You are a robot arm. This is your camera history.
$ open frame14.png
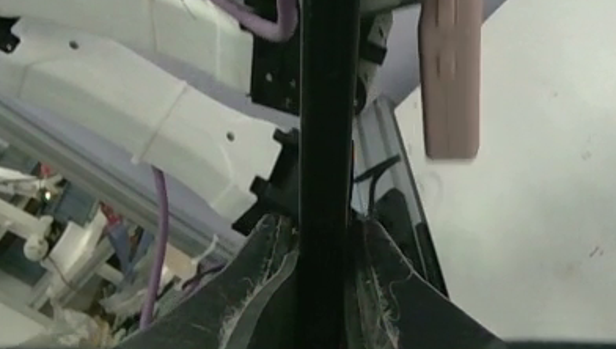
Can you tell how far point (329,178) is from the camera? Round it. Approx. 11 cm.
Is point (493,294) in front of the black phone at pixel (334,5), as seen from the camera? No.
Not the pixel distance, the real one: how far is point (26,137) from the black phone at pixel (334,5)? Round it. Approx. 72 cm.
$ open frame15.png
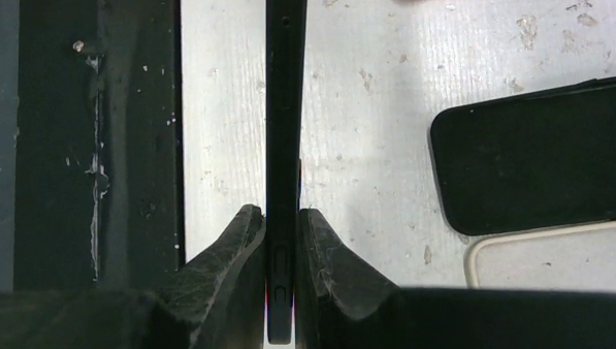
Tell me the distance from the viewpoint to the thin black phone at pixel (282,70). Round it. Approx. 9 cm.
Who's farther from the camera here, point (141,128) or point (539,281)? Point (141,128).
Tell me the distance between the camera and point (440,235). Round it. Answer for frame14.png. Approx. 56 cm.
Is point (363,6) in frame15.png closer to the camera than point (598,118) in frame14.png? Yes.
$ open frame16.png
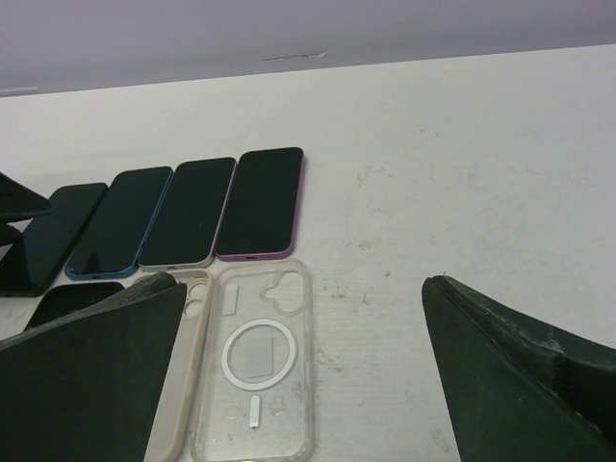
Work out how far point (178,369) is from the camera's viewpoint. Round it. Approx. 30 cm.
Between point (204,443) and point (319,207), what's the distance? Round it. Approx. 22 cm.
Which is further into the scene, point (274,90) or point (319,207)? Point (274,90).
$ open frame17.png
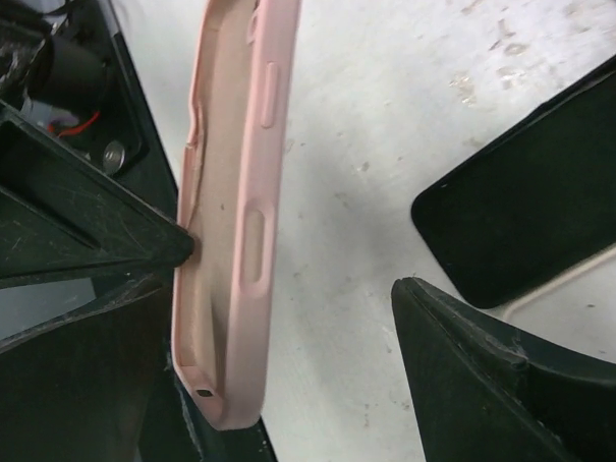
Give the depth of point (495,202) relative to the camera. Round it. Approx. 25 cm.
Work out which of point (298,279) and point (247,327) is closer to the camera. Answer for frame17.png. Point (247,327).
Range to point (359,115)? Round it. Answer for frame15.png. Approx. 29 cm.
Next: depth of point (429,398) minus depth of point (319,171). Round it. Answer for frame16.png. Approx. -17 cm.
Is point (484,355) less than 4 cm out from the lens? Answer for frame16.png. No.
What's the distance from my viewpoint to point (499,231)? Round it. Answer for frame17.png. Approx. 25 cm.
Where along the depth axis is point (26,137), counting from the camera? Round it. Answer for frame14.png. Approx. 75 cm.
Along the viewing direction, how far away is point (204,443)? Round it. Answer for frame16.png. Approx. 26 cm.
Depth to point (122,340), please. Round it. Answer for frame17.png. Approx. 10 cm.
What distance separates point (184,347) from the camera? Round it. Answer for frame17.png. Approx. 17 cm.
